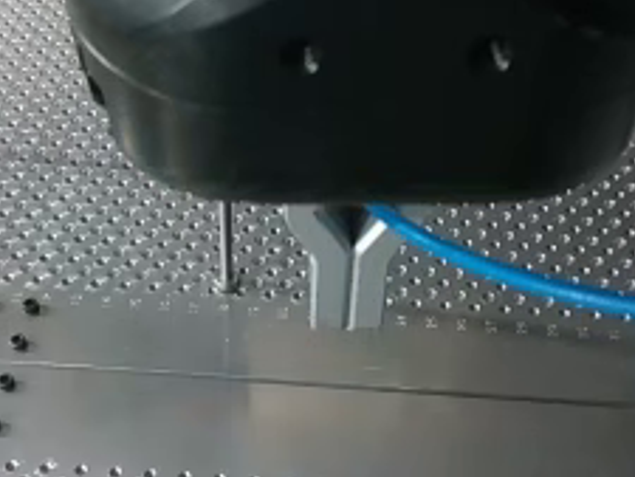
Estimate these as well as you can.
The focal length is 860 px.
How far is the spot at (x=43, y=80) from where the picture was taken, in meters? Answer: 0.733 meters
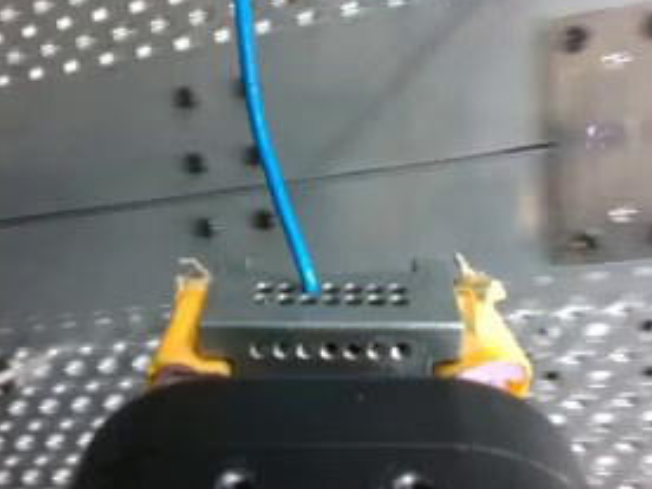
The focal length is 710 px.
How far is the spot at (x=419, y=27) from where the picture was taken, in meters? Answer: 0.302 meters
